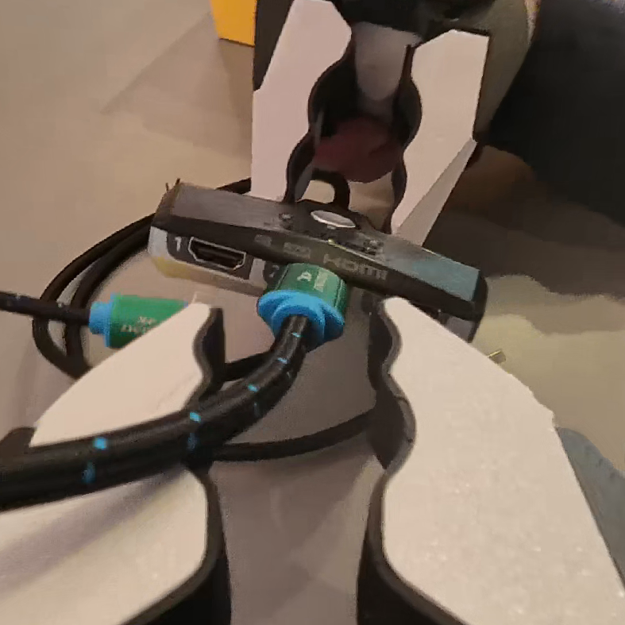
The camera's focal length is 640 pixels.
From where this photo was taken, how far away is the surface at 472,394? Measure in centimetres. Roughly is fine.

10 centimetres

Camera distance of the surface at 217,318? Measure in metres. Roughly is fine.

0.12 metres

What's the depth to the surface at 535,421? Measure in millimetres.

93 millimetres

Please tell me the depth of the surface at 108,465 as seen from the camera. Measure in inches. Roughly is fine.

3 inches

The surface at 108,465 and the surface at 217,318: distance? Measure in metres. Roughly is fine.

0.05 metres

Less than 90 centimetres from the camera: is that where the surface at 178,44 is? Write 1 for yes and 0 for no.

1

